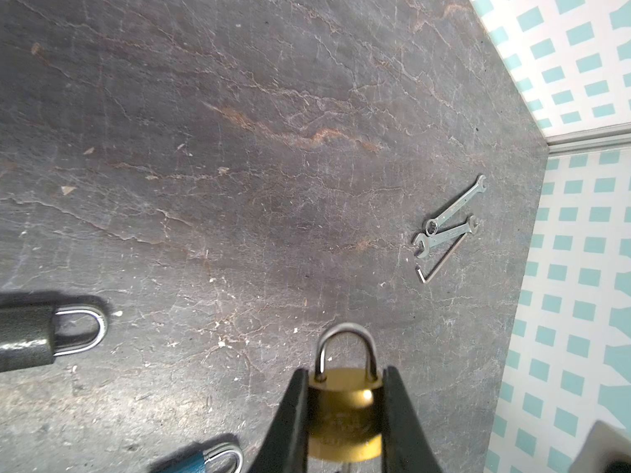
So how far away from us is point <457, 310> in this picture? 40.3 centimeters
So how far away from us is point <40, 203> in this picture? 17.3 centimeters
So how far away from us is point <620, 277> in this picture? 44.1 centimeters
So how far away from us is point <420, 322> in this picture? 35.9 centimeters
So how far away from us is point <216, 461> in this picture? 23.4 centimeters
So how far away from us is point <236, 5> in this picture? 21.6 centimeters
